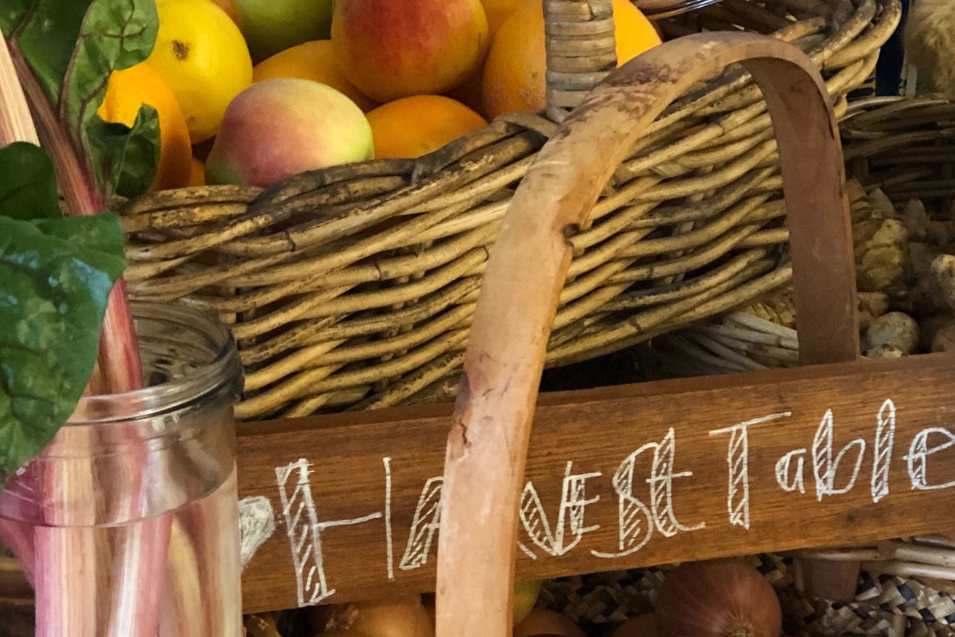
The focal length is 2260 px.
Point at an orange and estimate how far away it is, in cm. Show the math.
Location: (531, 59)
Edges: (482, 81), (645, 17)
Apparent span = sqrt((645 - 482)^2 + (81 - 17)^2) = 175 px
True span: about 8.0 cm
Distance = focal length * true span / apparent span = 2260 * 8.0 / 175 = 103.3 cm
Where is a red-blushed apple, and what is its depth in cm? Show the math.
Location: (286, 132)
Edges: (208, 154), (365, 116)
Apparent span = sqrt((365 - 208)^2 + (154 - 116)^2) = 162 px
True span: about 7.0 cm
Distance = focal length * true span / apparent span = 2260 * 7.0 / 162 = 97.7 cm
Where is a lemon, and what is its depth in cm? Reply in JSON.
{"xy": [199, 57], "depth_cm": 102.3}
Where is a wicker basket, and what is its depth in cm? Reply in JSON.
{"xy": [441, 213], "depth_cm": 93.2}
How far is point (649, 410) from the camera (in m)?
0.907
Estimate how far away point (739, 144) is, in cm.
103.5
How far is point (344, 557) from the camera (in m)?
0.893
